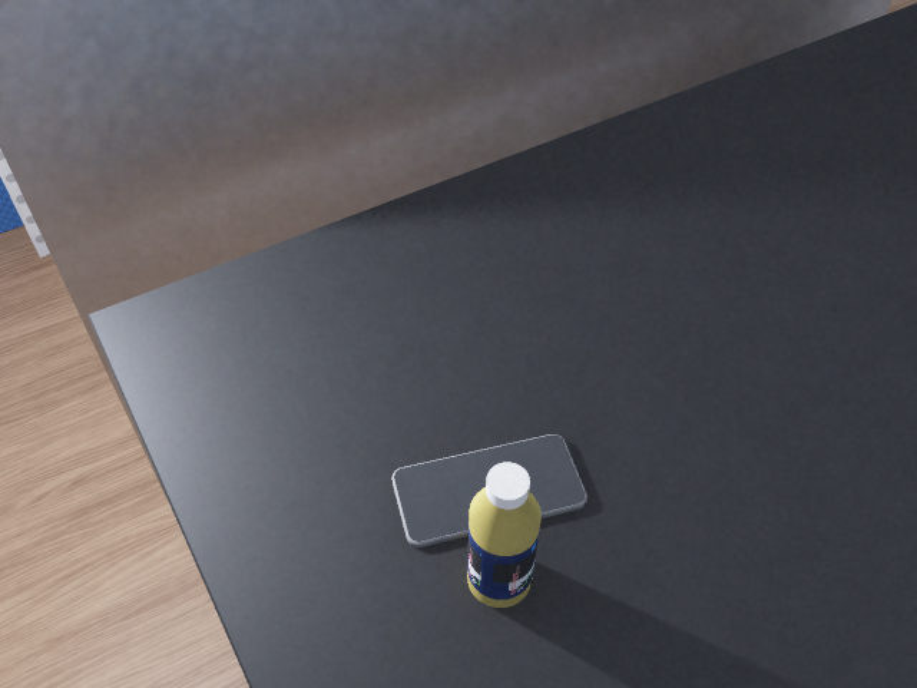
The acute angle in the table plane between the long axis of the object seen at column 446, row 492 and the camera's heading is 75°.
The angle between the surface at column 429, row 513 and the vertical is 90°.
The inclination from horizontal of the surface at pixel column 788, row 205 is 0°.
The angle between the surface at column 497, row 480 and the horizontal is 0°.
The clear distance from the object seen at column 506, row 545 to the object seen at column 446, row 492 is 0.015 m.
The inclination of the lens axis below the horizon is 50°.
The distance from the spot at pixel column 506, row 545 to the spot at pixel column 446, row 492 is 0.146 m.
